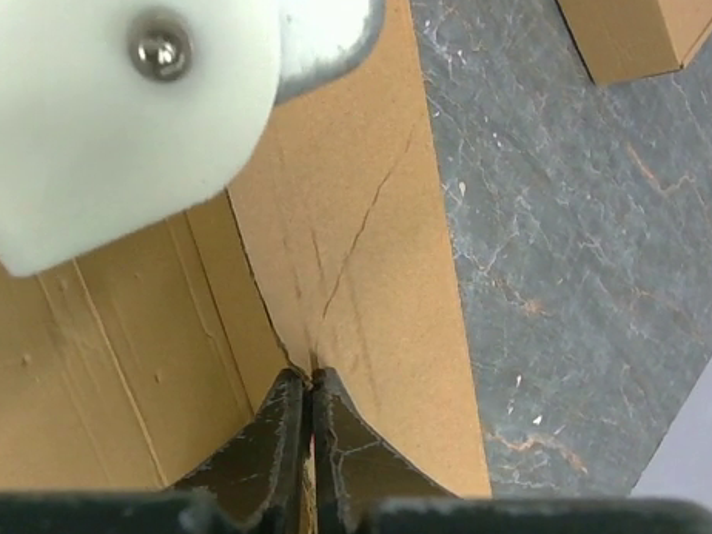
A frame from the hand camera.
| the neat carton @ (279, 260) or the box @ (643, 3) nearest fingertips | the neat carton |
